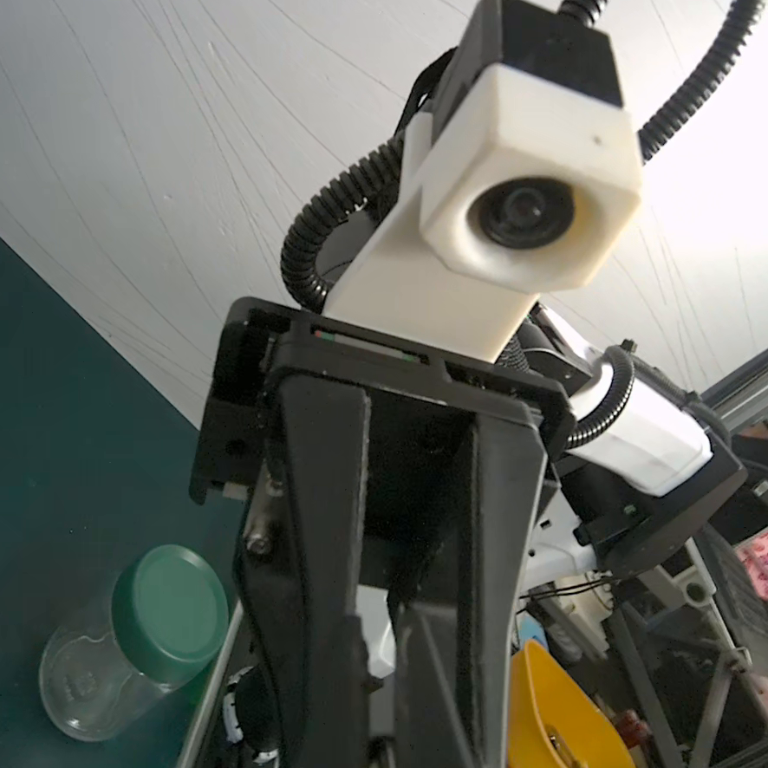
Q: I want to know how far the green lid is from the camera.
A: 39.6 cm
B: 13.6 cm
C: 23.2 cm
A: A
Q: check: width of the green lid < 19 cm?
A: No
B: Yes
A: B
